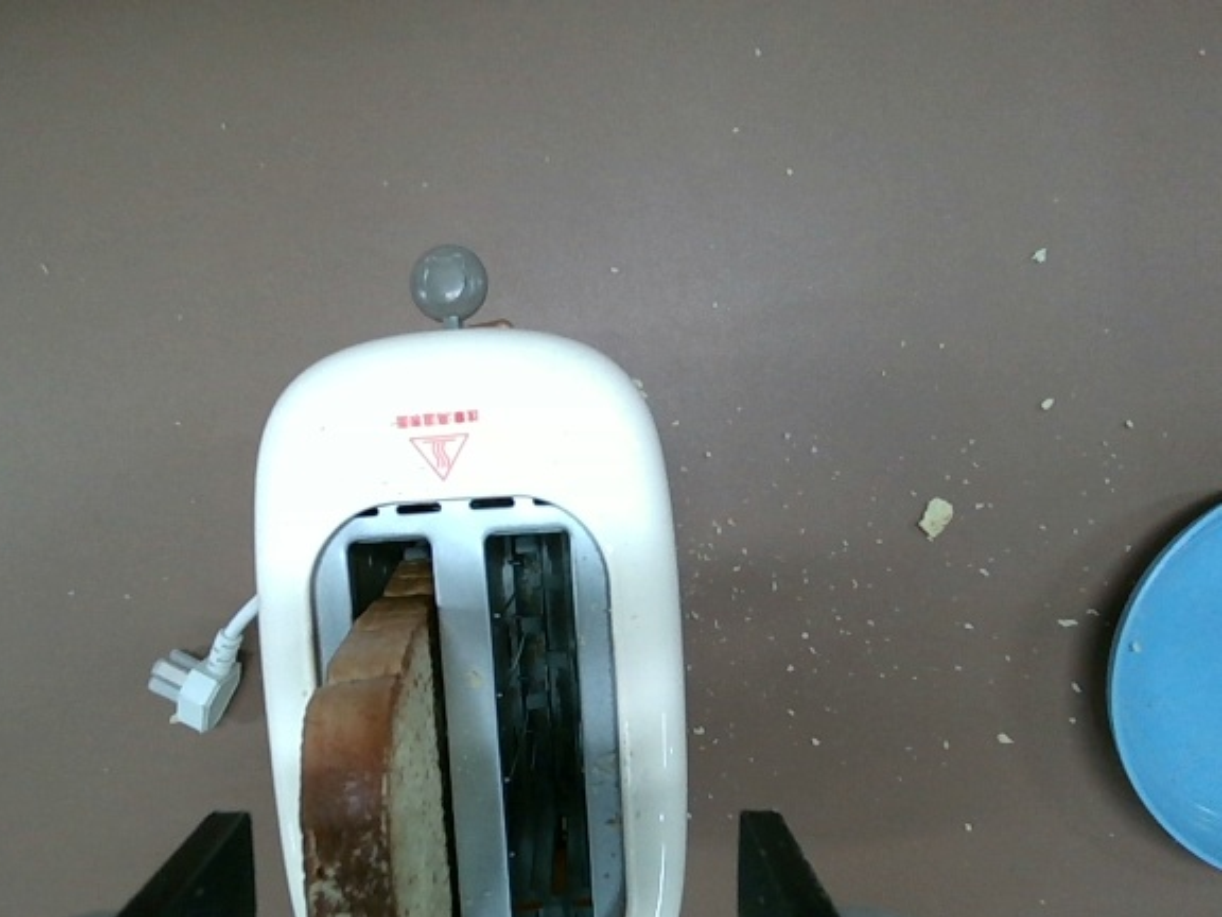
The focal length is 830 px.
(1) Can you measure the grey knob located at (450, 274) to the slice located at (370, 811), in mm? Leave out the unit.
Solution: 158
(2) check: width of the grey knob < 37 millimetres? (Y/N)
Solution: Y
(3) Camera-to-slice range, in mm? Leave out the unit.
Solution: 176
